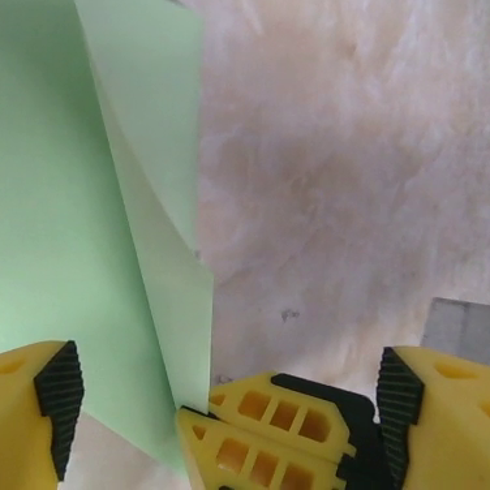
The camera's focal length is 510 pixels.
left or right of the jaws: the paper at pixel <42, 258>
left

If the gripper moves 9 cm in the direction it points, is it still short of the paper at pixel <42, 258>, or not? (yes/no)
no

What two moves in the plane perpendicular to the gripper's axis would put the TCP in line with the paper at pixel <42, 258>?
left: 6.2 cm, down: 2.5 cm

